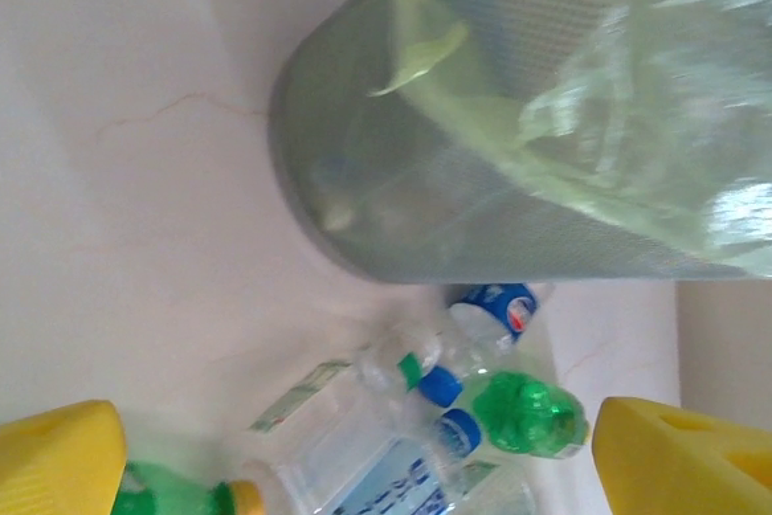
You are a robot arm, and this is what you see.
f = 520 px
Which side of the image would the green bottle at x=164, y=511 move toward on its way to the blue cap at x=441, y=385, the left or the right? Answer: Right.
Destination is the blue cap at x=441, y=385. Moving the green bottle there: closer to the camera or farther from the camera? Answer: Farther.
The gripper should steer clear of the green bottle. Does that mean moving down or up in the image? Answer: Up.
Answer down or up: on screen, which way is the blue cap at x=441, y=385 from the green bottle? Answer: Up.
